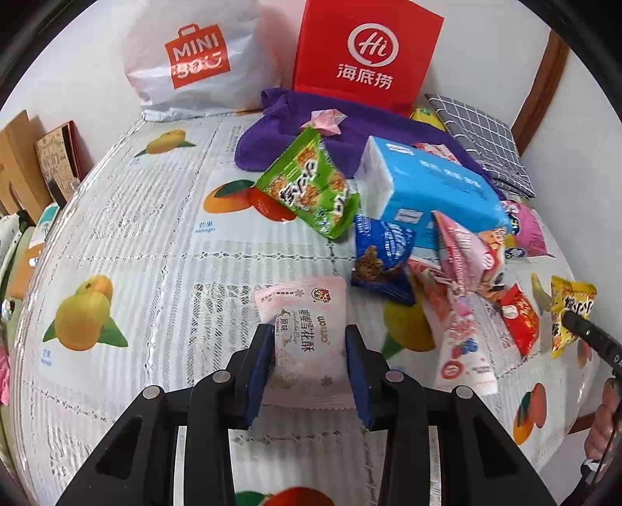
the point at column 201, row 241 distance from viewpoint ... 0.16 metres
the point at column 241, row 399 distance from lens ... 0.07 metres
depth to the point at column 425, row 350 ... 0.14 metres
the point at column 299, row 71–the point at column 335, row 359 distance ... 0.41 metres
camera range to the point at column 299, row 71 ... 0.29 metres
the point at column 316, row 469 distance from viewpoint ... 0.10 metres
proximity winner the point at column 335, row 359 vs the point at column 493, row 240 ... the point at column 335, row 359
